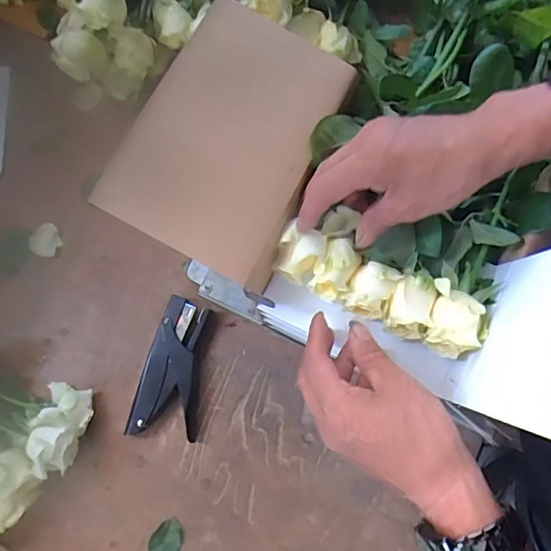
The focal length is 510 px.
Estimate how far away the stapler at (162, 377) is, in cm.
56.1
